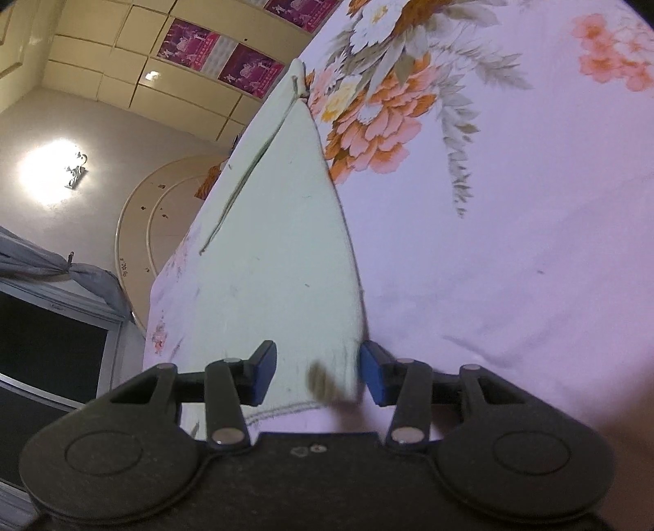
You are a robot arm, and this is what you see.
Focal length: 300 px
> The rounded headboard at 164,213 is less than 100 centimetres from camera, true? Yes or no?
No
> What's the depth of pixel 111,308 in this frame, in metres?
Roughly 1.331 metres
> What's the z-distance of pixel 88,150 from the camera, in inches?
Roughly 65.9 inches
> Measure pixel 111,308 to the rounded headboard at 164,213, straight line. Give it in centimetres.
Roughly 76.8 centimetres
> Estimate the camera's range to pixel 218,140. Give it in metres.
Roughly 2.633 metres
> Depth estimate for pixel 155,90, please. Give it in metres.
Roughly 2.071 metres
